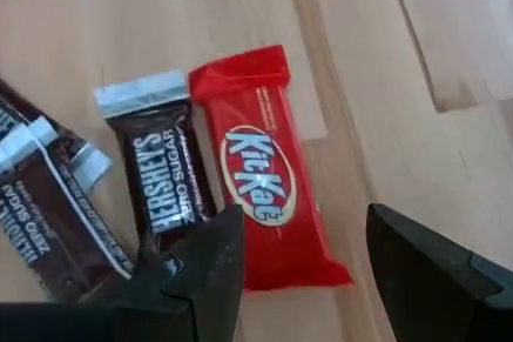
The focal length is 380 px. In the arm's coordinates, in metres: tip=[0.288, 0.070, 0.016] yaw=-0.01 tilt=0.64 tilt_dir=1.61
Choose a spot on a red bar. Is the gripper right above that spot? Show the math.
Red bar: at (256, 180)
Where the gripper would land: (313, 230)
Offset right in the picture ≈ -0.018 m
Offset up in the picture ≈ 0.017 m
Picture right, in the arm's axes = (cos(yaw), sin(yaw)) = (cos(-0.01), sin(-0.01)) = (1.000, -0.010)
Picture up, in the arm's axes = (-sin(yaw), cos(yaw)) = (0.010, 1.000)
Move = offset right × picture right + offset up × picture up = -0.018 × (1.000, -0.010) + 0.017 × (0.010, 1.000) = (-0.018, 0.017) m
Target = tip + move = (0.288, 0.070) + (-0.018, 0.017) = (0.270, 0.087) m
Length of the move = √((-0.018)² + 0.017²) = 0.025 m
Lined up (within 0.02 m)? 0.025 ≥ 0.02, so no
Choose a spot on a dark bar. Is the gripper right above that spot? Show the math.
Dark bar: at (160, 168)
Where the gripper would land: (313, 230)
Offset right in the picture ≈ -0.051 m
Offset up in the picture ≈ 0.020 m
Picture right, in the arm's axes = (cos(yaw), sin(yaw)) = (cos(-0.01), sin(-0.01)) = (1.000, -0.010)
Picture up, in the arm's axes = (-sin(yaw), cos(yaw)) = (0.010, 1.000)
Move = offset right × picture right + offset up × picture up = -0.051 × (1.000, -0.010) + 0.020 × (0.010, 1.000) = (-0.051, 0.021) m
Target = tip + move = (0.288, 0.070) + (-0.051, 0.021) = (0.237, 0.091) m
Length of the move = √((-0.051)² + 0.021²) = 0.055 m
Lined up (within 0.02 m)? 0.055 ≥ 0.02, so no
